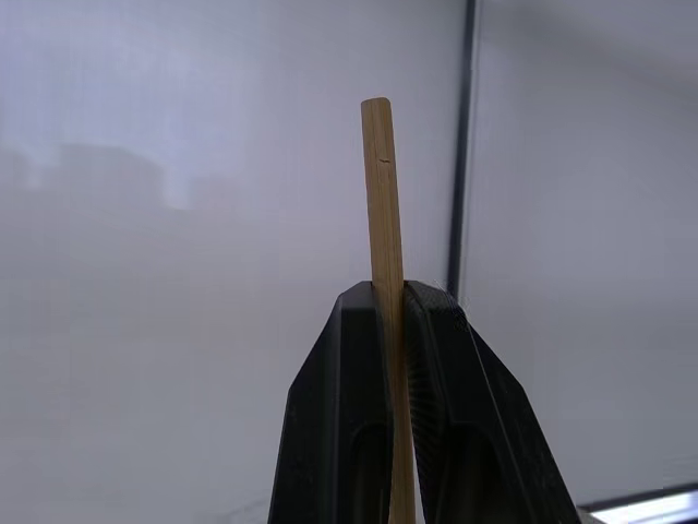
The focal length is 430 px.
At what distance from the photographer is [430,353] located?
70 mm

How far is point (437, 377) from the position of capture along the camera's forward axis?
6.6 centimetres

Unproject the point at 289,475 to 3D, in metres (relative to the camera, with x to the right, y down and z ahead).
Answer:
(-0.008, 0.029, 0.058)

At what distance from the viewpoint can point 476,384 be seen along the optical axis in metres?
0.066

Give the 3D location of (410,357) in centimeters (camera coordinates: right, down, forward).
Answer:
(1.1, 1.7, 8.0)

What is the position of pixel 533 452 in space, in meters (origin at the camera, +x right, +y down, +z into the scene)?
(0.026, 0.027, 0.059)

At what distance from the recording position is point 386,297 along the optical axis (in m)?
0.095

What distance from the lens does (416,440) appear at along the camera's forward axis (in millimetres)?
74

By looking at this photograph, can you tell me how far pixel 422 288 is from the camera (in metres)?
0.090

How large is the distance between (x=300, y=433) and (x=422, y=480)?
0.080 feet

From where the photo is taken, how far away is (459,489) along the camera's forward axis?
6.4 centimetres

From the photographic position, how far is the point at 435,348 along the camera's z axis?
70mm

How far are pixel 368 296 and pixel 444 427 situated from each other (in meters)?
0.032

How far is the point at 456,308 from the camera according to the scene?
7.9cm
